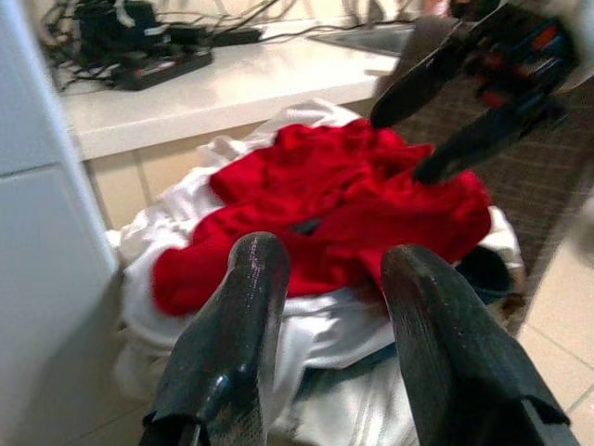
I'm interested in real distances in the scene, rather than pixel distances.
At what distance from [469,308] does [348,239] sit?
19.2cm

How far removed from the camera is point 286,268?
3.66 inches

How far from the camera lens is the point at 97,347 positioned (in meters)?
0.32

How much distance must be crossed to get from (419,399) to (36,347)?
31.3cm

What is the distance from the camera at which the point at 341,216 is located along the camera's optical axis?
10.93 inches

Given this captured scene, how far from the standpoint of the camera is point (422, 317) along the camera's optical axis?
0.07 m

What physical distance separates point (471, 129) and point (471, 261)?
0.15 m

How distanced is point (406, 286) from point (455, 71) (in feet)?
0.68

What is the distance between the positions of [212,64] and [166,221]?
58.4 centimetres

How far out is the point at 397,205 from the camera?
0.28m

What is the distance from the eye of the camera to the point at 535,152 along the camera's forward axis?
0.51m

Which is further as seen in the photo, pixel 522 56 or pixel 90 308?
pixel 90 308

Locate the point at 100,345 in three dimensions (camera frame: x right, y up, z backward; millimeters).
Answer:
(-170, -104, -320)

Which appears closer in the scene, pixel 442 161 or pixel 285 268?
pixel 285 268

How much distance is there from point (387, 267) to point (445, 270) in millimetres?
21

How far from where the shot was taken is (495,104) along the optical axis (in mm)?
231

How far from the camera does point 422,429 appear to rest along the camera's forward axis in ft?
0.23

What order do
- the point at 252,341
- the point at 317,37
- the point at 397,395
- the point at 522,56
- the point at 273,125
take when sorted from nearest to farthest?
the point at 252,341 < the point at 522,56 < the point at 397,395 < the point at 273,125 < the point at 317,37

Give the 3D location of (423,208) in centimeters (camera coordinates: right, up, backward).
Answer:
(9.1, 1.0, -27.8)

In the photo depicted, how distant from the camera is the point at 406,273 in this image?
8.3 cm

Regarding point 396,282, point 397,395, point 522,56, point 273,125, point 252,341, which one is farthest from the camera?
point 273,125

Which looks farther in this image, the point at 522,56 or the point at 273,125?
the point at 273,125

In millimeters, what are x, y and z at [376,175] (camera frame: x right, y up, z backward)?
(74, 46, -367)
